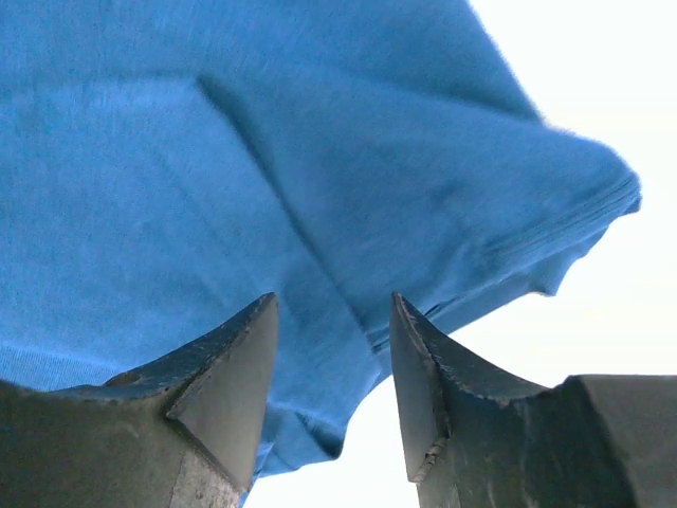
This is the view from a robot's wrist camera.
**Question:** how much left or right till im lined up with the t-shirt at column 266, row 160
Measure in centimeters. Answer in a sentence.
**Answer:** Seen from the wrist camera, the t-shirt at column 266, row 160 is offset from the fingertips by 2.0 cm left.

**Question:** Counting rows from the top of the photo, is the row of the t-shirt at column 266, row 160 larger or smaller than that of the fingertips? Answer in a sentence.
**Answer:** The row number is smaller for the t-shirt at column 266, row 160.

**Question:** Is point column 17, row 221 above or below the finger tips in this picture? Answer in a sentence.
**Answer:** In the picture, point column 17, row 221 is above the finger tips.

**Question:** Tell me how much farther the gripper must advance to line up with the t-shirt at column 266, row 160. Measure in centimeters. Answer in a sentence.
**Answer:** Along the gripper's pointing direction, the t-shirt at column 266, row 160 lies ahead of the fingertips by 2.4 cm.

